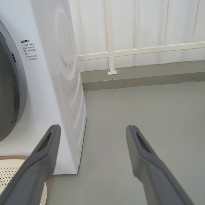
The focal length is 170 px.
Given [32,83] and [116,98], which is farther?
[116,98]

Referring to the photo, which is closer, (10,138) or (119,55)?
(10,138)

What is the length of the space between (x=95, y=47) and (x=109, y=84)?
1.056 ft

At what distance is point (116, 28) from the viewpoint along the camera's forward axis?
126.6 centimetres

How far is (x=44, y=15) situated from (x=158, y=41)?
1.076m

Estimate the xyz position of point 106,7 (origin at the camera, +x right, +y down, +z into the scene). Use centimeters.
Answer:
(2.1, -63.0, 115.5)

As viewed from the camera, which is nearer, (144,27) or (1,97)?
(1,97)

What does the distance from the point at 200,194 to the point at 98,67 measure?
3.702 ft

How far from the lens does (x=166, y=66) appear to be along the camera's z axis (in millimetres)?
1358

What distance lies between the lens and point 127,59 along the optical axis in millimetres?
1400

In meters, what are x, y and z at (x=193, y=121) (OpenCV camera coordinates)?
(0.449, 0.097, 0.853)

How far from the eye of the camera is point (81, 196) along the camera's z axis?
0.541 meters

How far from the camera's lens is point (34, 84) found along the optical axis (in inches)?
16.26

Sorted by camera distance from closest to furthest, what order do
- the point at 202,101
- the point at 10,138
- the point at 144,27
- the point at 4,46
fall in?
the point at 4,46
the point at 10,138
the point at 202,101
the point at 144,27

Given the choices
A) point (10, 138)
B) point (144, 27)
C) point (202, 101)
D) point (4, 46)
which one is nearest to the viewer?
point (4, 46)

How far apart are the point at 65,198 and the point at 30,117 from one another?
30.8 cm

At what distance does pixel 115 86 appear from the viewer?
4.193 feet

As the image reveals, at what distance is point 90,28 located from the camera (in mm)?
1274

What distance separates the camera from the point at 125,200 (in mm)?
520

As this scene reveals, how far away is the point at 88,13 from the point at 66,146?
1.058 meters

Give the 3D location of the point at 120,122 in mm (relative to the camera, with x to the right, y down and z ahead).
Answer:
(98, 109, 902)

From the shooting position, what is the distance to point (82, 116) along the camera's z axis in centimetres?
83.1

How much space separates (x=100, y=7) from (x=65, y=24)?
2.395ft
